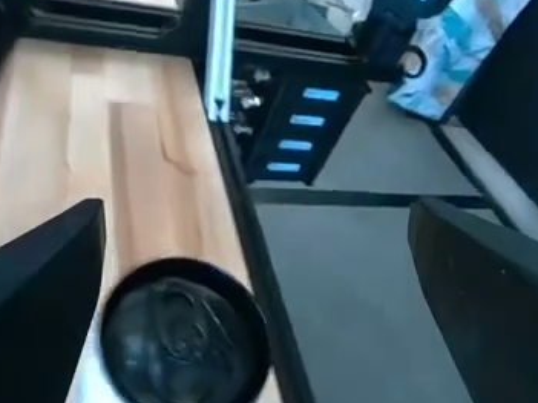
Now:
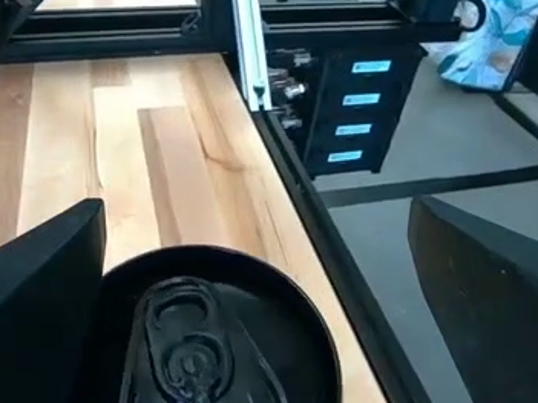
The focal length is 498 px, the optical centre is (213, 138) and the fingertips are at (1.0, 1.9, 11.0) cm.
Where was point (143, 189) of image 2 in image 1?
[105, 176]
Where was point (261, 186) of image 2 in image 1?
[207, 191]
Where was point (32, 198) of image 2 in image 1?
[7, 171]
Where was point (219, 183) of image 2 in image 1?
[172, 182]
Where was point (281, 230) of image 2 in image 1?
[218, 233]
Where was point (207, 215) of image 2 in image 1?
[158, 210]
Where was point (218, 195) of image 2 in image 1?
[169, 193]
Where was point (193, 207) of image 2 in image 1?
[147, 201]
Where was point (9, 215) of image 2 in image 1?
out of view
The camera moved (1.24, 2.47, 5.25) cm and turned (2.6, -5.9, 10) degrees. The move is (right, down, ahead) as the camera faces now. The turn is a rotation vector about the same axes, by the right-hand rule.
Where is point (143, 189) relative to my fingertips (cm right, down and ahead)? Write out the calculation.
In image 1: (105, 176)
Lens distortion: small
Corrected for the turn = (105, 176) rotated by (-2.6, 5.9, -10) degrees = (167, 212)
Parallax in x = 167 − 143 = 24 px
Pixels from centre = 167 − 213 = -46 px
Depth = (focal length × move right − pixels from centre × move ahead) ÷ parallax = (498 × 1.24 − (-46) × 5.25) ÷ 24 = (617.52 − (-241.5)) ÷ 24 = 859.02 ÷ 24 = 35.8 cm
Right of the camera = (x − centre x) × depth ÷ focal length = (143 − 213) × 35.8 ÷ 498 = -5.0 cm
Down from the camera = (y − centre y) × depth ÷ focal length = (189 − 138) × 35.8 ÷ 498 = 3.7 cm
Offset = (right, down, depth) − fingertips = (-5.0, 3.7, 35.8) − (1.0, 1.9, 11.0) = (-6.0, 1.8, 24.8) cm
If I closed now, would that point be between the fingertips? no
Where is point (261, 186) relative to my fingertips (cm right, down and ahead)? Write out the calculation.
In image 1: (207, 191)
Lens distortion: small
Corrected for the turn = (207, 191) rotated by (-2.6, 5.9, -10) degrees = (270, 210)
Parallax in y = 210 − 186 = 24 px
Pixels from centre = 210 − 138 = 72 px
Depth = (focal length × move down − pixels from centre × move ahead) ÷ parallax = (498 × 2.47 − 72 × 5.25) ÷ 24 = (1230.06 − 378) ÷ 24 = 852.06 ÷ 24 = 35.5 cm
Right of the camera = (x − centre x) × depth ÷ focal length = (261 − 213) × 35.5 ÷ 498 = 3.4 cm
Down from the camera = (y − centre y) × depth ÷ focal length = (186 − 138) × 35.5 ÷ 498 = 3.4 cm
Offset = (right, down, depth) − fingertips = (3.4, 3.4, 35.5) − (1.0, 1.9, 11.0) = (2.4, 1.5, 24.5) cm
If I closed now, would that point be between the fingertips? no
